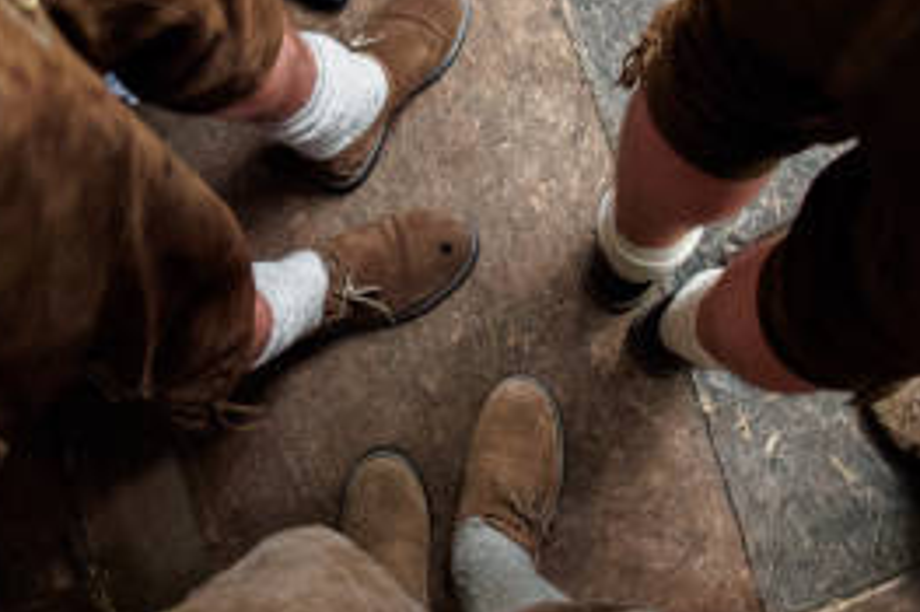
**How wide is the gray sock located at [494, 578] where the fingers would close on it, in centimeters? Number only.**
10.1

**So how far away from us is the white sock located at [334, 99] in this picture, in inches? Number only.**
55.5

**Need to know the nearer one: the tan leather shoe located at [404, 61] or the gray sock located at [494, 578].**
gray sock

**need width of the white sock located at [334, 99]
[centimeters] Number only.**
7.5

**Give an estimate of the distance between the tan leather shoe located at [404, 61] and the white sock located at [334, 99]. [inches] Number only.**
6.5

